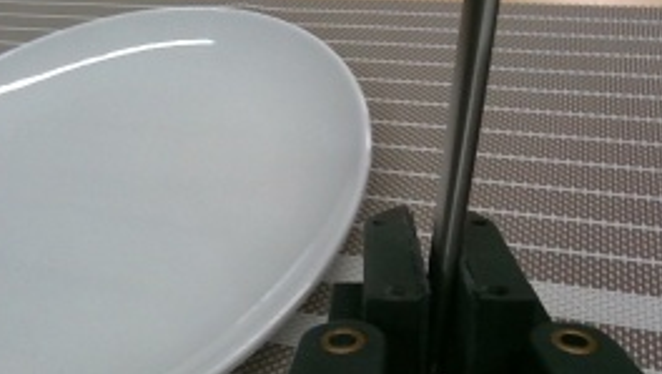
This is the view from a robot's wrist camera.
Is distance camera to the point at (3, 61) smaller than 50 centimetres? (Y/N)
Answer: Y
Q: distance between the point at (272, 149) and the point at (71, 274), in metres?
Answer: That's roughly 0.080 metres.
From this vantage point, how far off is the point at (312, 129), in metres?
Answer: It's roughly 0.207 metres from the lens.
